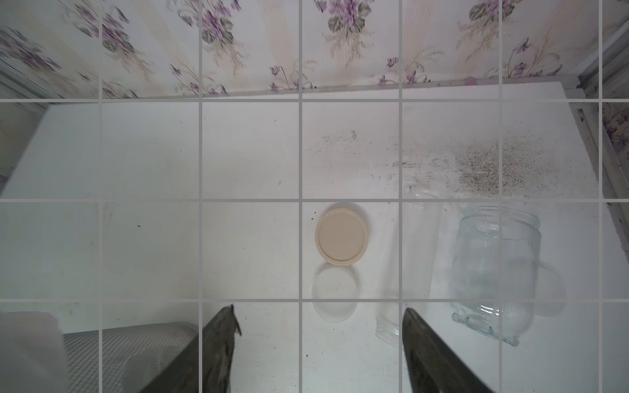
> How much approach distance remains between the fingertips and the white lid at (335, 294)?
Approx. 15.9 cm.
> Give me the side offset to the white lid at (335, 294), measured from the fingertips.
About 2.4 cm to the right.
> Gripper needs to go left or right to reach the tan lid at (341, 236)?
From what I can see, right.
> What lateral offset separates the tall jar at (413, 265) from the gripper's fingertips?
For the tall jar at (413, 265): 13.7 cm to the right.
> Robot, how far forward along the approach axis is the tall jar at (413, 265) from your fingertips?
18.0 cm more.
